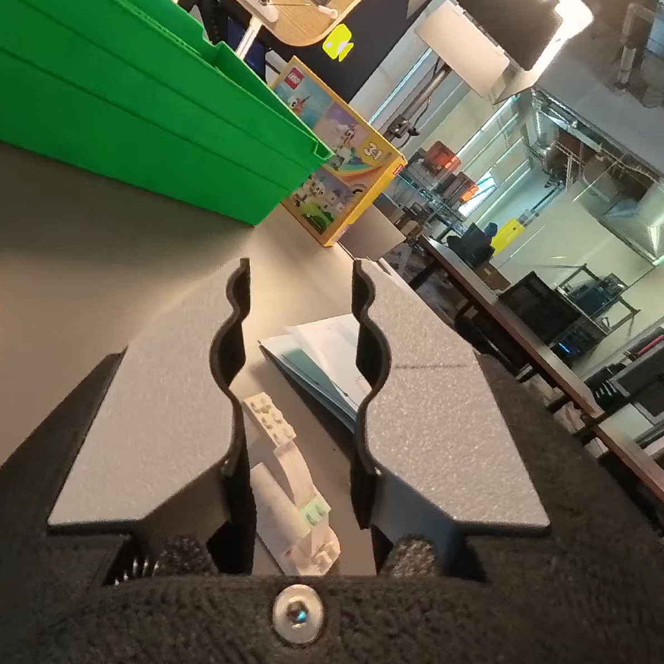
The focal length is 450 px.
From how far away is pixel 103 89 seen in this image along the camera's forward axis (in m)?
0.236

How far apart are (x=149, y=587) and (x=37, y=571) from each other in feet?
0.056

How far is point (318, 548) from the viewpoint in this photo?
0.186 m

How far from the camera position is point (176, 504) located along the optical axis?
0.066 metres

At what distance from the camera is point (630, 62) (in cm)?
384.6

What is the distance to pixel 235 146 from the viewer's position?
12.86 inches

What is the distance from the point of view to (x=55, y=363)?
0.164 m

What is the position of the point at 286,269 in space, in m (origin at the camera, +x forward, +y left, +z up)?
(0.412, 0.046, 0.059)

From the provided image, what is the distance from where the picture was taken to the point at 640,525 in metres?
0.068

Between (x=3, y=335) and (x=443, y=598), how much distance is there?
171mm

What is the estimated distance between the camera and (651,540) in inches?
2.60

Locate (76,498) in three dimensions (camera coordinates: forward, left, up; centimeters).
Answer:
(6.6, 3.9, -2.5)

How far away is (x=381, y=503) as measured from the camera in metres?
0.075

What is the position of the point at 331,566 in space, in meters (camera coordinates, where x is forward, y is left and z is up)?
(0.197, 0.002, -0.098)

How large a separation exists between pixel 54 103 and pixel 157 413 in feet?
0.777
